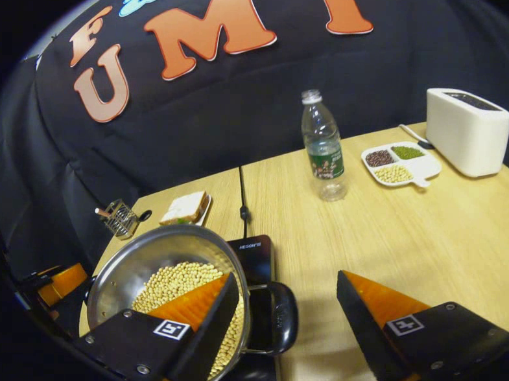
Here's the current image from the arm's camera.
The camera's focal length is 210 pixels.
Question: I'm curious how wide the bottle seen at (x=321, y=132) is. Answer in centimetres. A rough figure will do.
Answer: Roughly 6 cm

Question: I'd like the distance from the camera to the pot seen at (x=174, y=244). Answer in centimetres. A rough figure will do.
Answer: Roughly 24 cm

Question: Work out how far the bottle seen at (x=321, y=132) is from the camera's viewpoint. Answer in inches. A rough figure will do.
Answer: Roughly 12 in

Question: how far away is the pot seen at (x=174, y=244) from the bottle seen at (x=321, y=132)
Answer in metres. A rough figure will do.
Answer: Roughly 0.28 m

